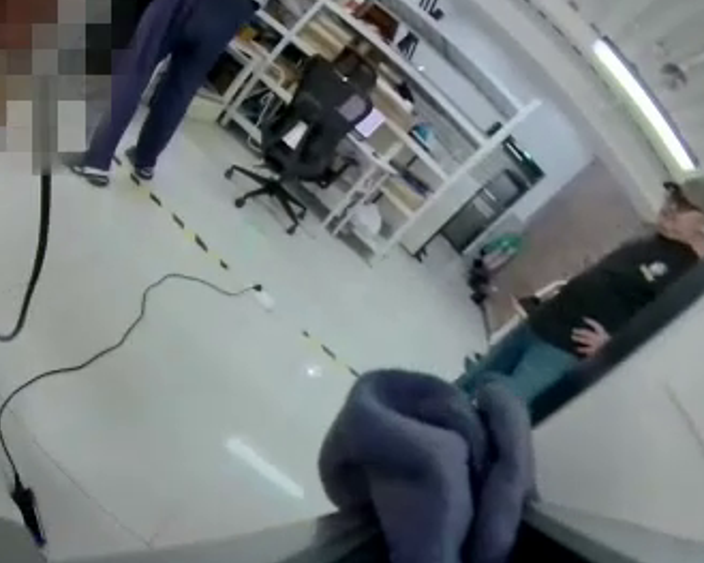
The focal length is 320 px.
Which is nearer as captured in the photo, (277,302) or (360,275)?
(277,302)

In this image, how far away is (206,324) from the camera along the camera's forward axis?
1322 millimetres

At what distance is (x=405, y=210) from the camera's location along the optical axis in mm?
2759

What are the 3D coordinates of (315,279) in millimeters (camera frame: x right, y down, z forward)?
(-229, -15, 2122)

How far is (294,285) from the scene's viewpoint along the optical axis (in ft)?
6.316

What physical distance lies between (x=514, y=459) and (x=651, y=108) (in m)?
2.792

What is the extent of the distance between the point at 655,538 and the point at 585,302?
1.078 meters

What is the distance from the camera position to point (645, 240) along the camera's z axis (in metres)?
0.887

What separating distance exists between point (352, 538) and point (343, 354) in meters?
1.693

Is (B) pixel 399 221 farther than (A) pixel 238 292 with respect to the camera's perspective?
Yes

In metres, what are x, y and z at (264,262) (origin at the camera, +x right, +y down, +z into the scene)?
(-0.492, -0.112, 1.908)

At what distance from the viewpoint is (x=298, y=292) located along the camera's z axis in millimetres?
1906

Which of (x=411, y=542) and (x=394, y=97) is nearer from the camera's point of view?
(x=411, y=542)

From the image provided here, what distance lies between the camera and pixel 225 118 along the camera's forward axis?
3007mm

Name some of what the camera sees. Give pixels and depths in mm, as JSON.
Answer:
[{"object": "dark blue cloth", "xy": [424, 499], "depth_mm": 72}]

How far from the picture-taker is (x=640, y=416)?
78 mm

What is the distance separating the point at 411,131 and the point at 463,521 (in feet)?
9.525

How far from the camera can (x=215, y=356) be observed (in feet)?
4.043
